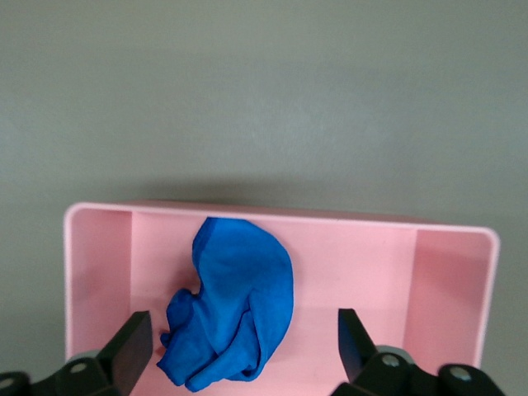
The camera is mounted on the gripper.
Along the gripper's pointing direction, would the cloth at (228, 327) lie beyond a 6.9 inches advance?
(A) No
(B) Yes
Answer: (A)
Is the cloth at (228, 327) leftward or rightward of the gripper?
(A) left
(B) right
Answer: (A)
